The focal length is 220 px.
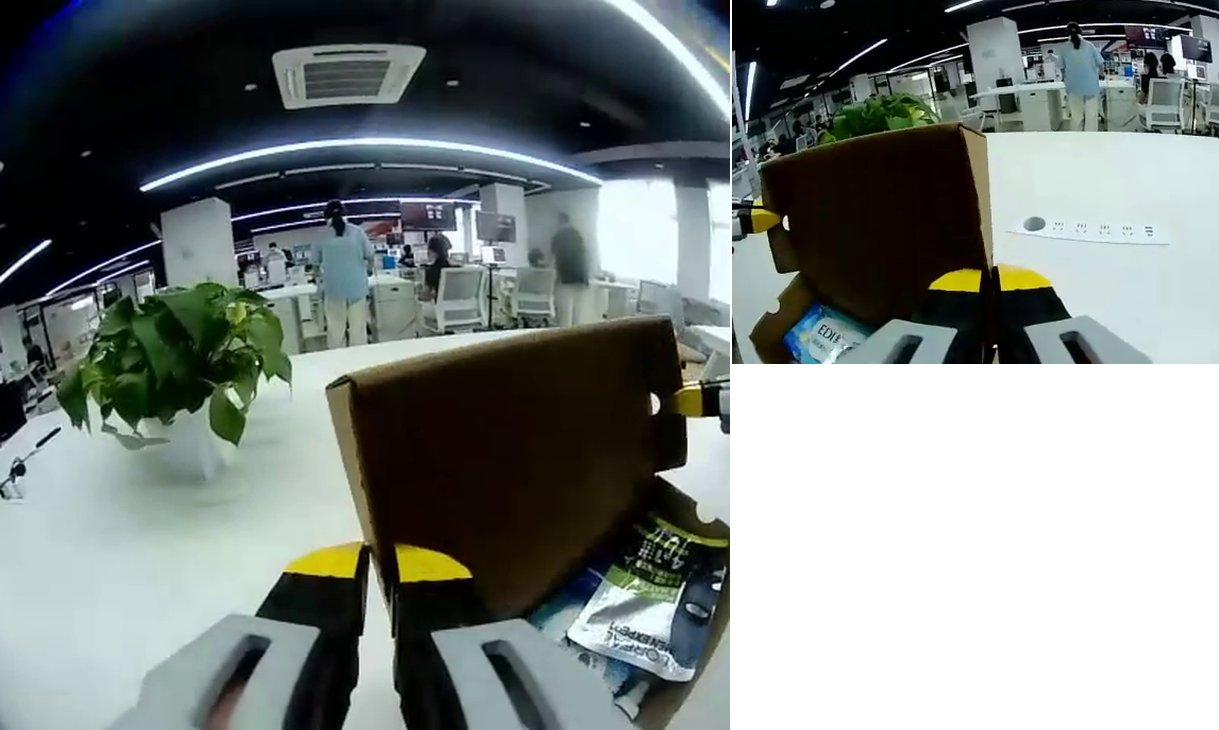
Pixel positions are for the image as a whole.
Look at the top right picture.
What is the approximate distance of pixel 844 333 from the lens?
19.5cm

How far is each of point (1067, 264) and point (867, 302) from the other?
265mm

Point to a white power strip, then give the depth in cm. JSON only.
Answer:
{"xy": [1089, 230], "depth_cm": 33.9}

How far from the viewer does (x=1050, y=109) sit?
2.809 m

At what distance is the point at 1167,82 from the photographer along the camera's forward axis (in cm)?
139.3

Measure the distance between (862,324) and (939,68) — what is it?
5.731 meters

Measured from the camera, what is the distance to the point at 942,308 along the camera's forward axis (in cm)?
7.8

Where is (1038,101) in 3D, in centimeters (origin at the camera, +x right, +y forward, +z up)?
(81.7, 274.8, 106.7)

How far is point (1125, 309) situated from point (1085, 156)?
0.486 metres

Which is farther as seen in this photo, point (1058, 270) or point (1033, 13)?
point (1033, 13)

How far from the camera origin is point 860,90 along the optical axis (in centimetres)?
495.2

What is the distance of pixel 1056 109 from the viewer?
9.923 feet

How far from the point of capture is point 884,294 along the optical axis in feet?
0.510

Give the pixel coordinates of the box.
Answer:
[763,347]

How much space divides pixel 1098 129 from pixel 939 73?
4143 mm

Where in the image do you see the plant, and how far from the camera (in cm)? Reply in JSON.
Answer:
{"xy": [877, 113], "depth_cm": 50.4}

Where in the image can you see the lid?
(882, 225)

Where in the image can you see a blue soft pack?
(824, 336)

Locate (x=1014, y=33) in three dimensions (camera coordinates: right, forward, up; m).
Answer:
(0.934, 4.690, 3.748)

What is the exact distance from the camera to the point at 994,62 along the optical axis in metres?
4.895

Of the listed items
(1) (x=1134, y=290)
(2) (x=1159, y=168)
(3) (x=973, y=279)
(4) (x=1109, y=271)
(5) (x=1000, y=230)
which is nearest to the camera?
(3) (x=973, y=279)
